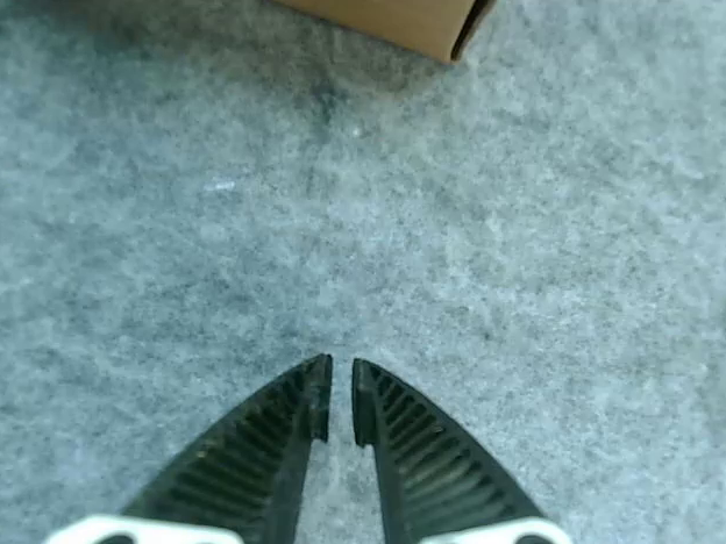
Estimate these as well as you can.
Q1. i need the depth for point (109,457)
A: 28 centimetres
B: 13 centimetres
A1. B

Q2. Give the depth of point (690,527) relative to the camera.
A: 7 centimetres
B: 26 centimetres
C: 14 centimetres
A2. C

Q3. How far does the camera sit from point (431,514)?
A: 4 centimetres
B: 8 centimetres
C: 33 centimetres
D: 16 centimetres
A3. B

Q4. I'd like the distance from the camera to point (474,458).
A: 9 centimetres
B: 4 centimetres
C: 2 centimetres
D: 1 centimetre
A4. A

